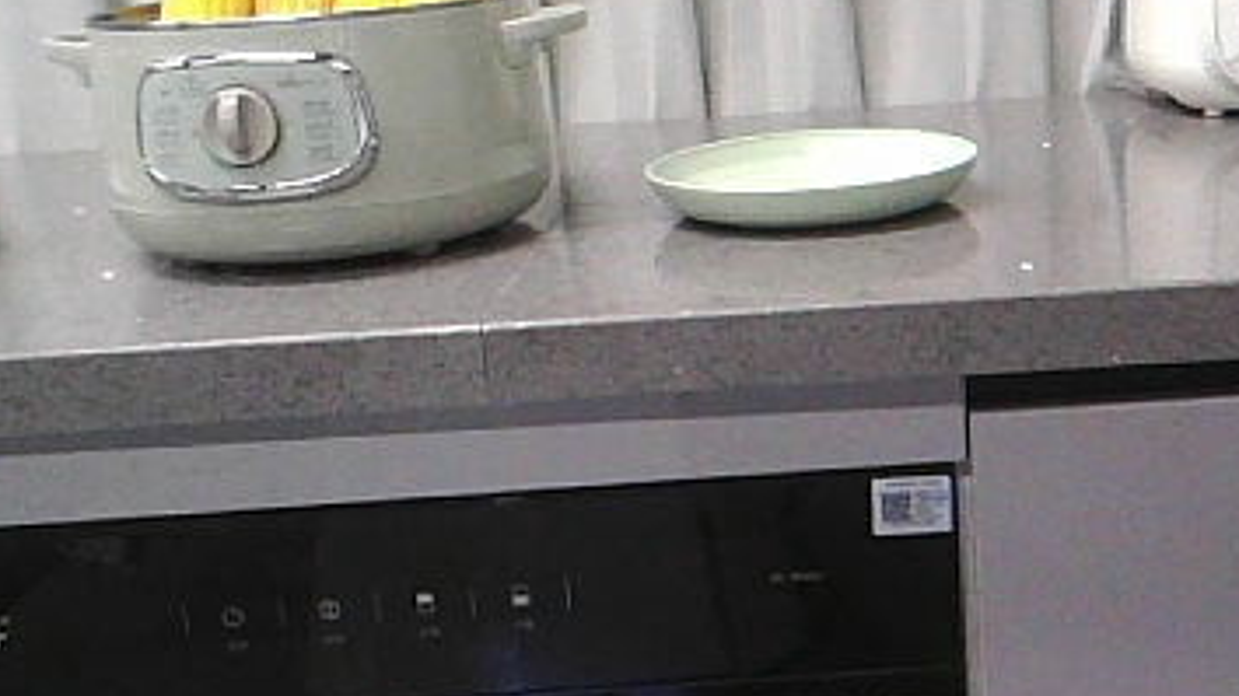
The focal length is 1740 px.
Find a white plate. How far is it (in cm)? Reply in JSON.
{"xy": [799, 159], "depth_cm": 110.0}
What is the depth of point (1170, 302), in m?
0.812
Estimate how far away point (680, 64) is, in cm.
139.6
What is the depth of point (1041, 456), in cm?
84.2
